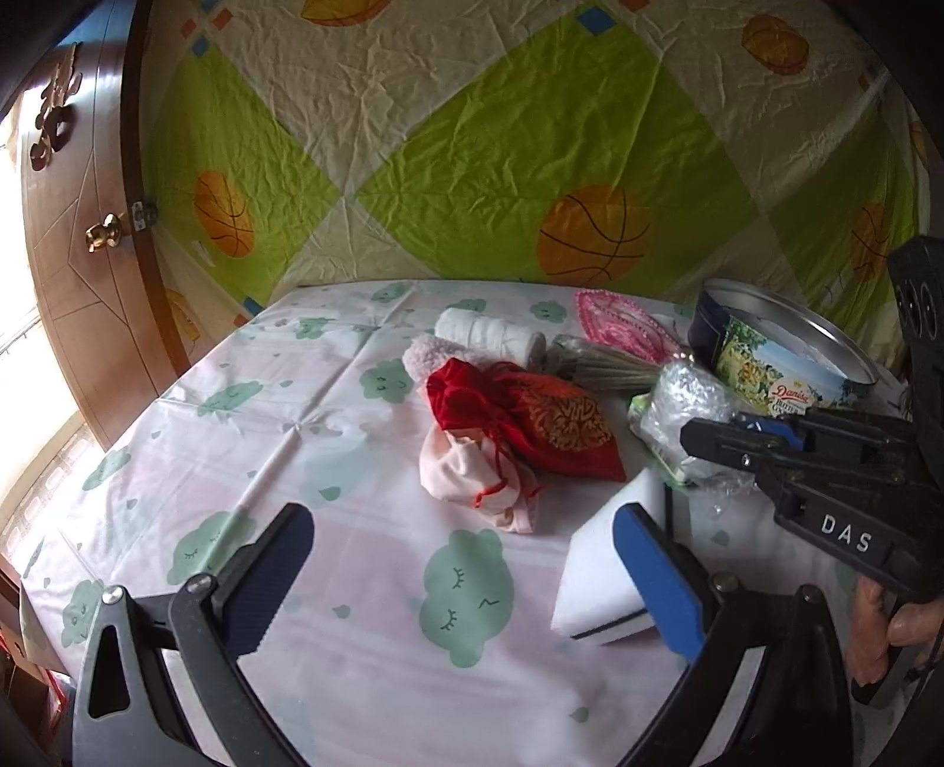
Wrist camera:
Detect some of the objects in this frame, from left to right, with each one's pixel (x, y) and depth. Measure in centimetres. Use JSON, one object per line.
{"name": "fluffy pink cloth", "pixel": [427, 353], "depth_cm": 23.1}
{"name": "light pink drawstring pouch", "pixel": [467, 468], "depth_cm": 16.6}
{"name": "white cloth roll", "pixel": [501, 339], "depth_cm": 24.7}
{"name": "red drawstring pouch", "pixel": [550, 422], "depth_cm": 19.2}
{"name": "white sponge", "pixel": [598, 602], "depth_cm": 10.8}
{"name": "pink lace fabric", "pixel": [610, 318], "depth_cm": 26.8}

